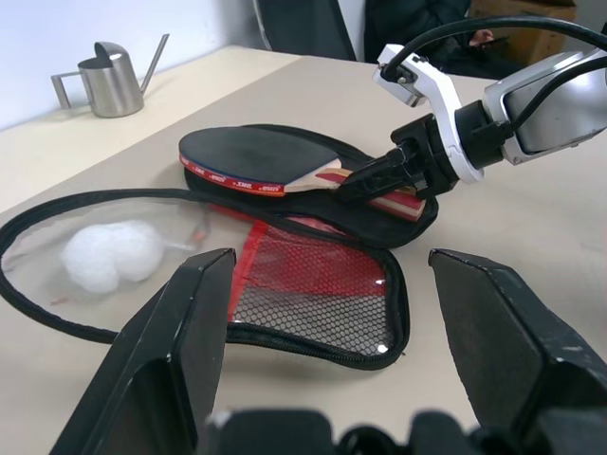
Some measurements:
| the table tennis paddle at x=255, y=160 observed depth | 37 centimeters |
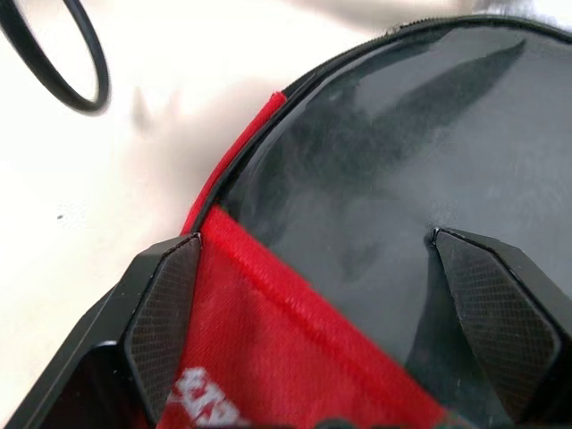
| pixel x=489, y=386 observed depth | 9 centimeters |
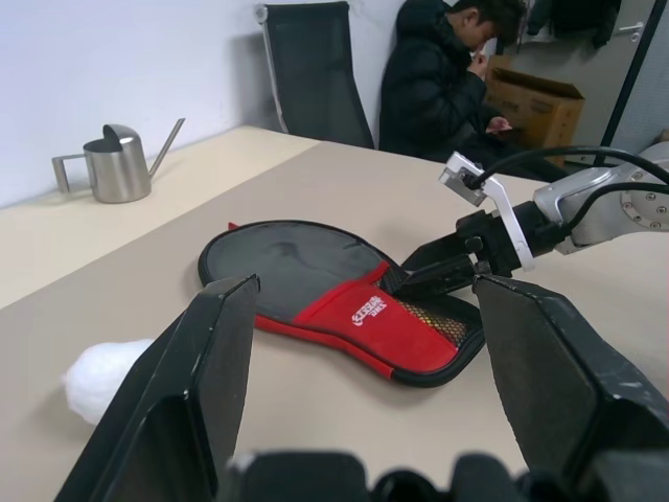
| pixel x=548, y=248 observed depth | 33 centimeters |
